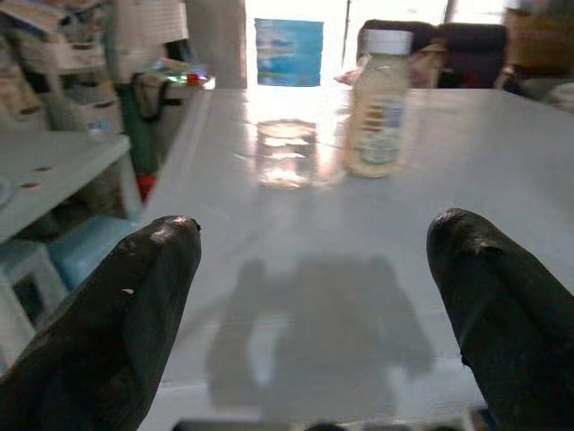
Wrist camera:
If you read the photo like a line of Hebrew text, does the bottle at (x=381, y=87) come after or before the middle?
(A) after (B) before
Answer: B
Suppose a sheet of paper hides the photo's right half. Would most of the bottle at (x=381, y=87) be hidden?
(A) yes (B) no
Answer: A
